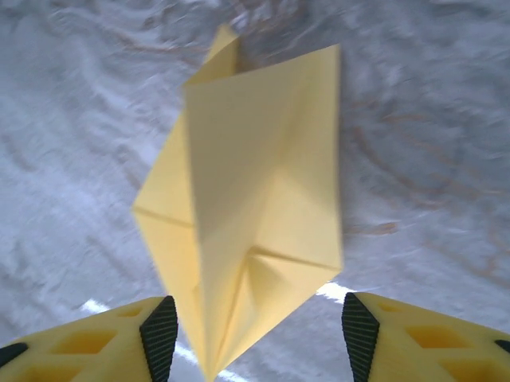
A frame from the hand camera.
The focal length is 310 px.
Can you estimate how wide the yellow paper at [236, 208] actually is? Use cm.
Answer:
The yellow paper at [236, 208]: about 10.3 centimetres.
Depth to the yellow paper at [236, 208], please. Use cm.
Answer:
It's roughly 14.1 centimetres from the lens.
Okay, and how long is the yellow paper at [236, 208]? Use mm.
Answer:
174 millimetres or so.
